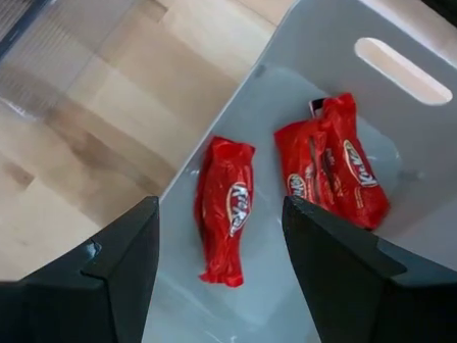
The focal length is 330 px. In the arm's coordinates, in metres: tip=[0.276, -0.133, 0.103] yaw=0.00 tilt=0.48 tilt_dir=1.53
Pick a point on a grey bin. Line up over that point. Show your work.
Grey bin: at (447, 150)
Spot straight below the gripper: (215, 207)
Offset right in the image: about 0.132 m
Offset up in the image: about 0.032 m
Image right, in the arm's axes = (cos(yaw), sin(yaw)) = (cos(0.00), sin(0.00)) = (1.000, 0.000)
Image up, in the arm's axes = (-sin(yaw), cos(yaw)) = (0.000, 1.000)
Move = offset right * image right + offset up * image up = 0.132 * (1.000, 0.000) + 0.032 * (0.000, 1.000) = (0.132, 0.032) m
Goal = tip + move = (0.276, -0.133) + (0.132, 0.032) = (0.408, -0.101) m
Length of the move = sqrt(0.132^2 + 0.032^2) = 0.136 m
Lined up before moving (within 0.02 m)? 0.136 >= 0.02, so no
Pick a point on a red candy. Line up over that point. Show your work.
Red candy: at (224, 186)
Spot straight below the gripper: (215, 207)
Offset right in the image: about 0.006 m
Offset up in the image: about 0.012 m
Image right, in the arm's axes = (cos(yaw), sin(yaw)) = (cos(0.00), sin(0.00)) = (1.000, 0.000)
Image up, in the arm's axes = (-sin(yaw), cos(yaw)) = (0.000, 1.000)
Move = offset right * image right + offset up * image up = 0.006 * (1.000, 0.000) + 0.012 * (0.000, 1.000) = (0.006, 0.012) m
Goal = tip + move = (0.276, -0.133) + (0.006, 0.012) = (0.282, -0.121) m
Length of the move = sqrt(0.006^2 + 0.012^2) = 0.013 m
Lined up before moving (within 0.02 m)? 0.013 < 0.02, so yes
